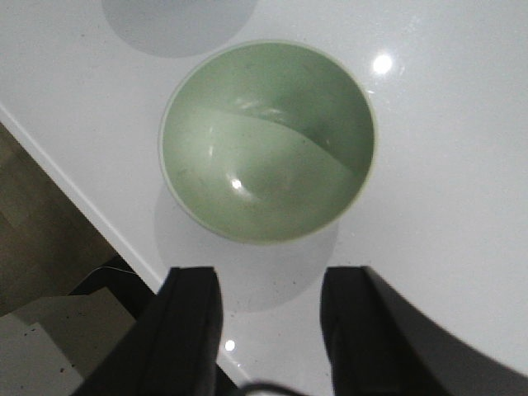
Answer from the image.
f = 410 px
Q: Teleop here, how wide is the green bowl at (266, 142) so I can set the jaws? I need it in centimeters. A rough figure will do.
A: 13 centimeters
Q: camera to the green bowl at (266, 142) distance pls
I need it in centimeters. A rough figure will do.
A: 30 centimeters
